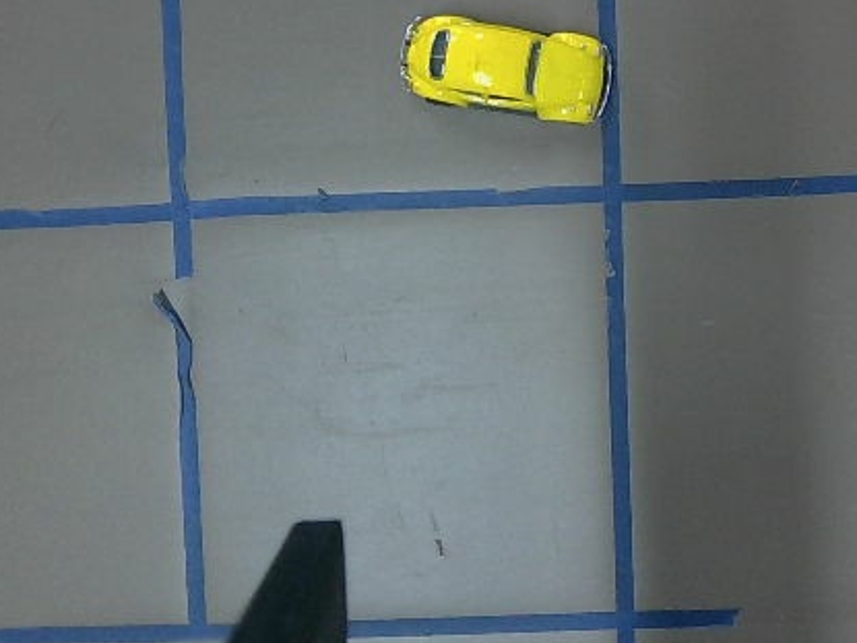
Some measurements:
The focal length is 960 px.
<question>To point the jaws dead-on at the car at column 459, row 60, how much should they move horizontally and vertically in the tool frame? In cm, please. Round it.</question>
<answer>left: 6; up: 9</answer>
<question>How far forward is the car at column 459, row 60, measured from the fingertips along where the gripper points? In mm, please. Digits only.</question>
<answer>350</answer>
